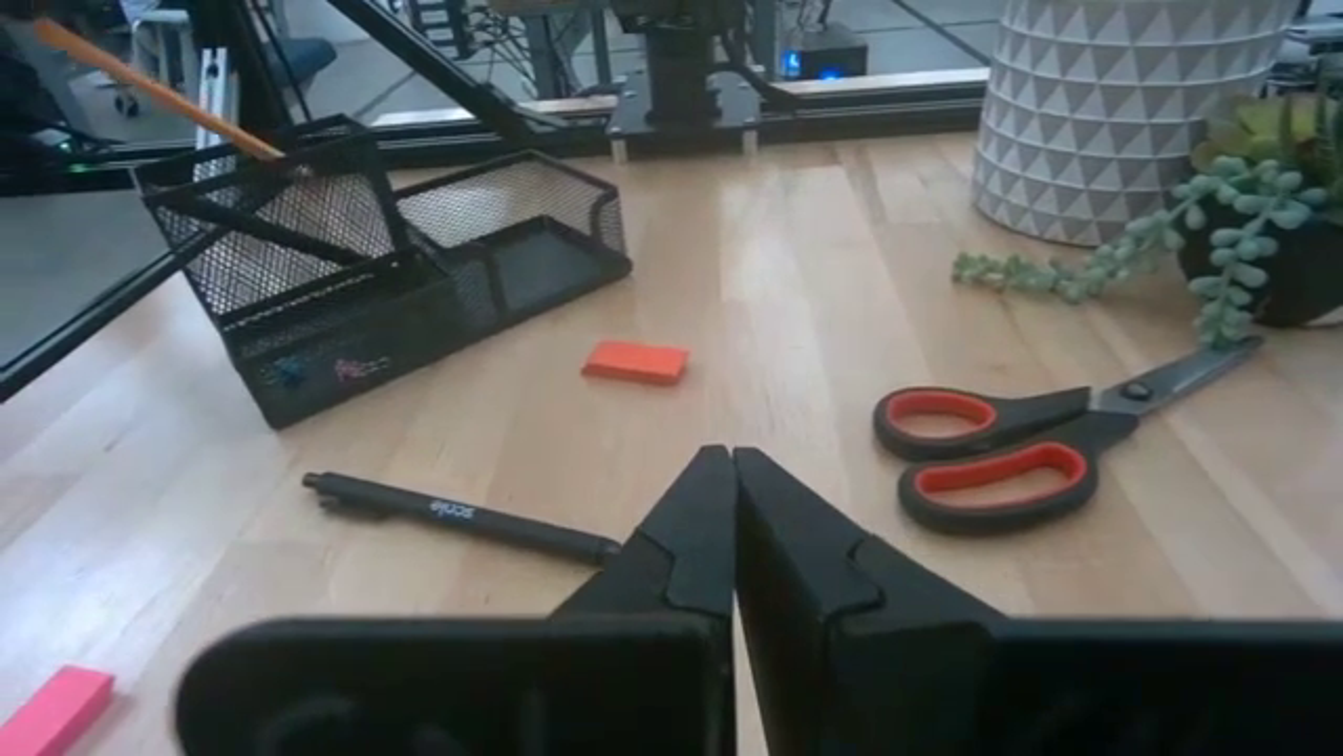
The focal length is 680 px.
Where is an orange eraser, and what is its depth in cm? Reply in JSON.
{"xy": [641, 364], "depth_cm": 31.9}
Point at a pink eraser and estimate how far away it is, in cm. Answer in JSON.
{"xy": [49, 723], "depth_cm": 19.9}
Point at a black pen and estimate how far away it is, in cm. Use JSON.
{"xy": [357, 496], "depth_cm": 26.2}
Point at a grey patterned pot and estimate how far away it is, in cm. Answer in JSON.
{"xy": [1113, 74], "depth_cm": 32.9}
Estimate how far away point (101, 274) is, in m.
0.47
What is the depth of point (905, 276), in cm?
37.5
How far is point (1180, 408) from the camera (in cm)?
27.3
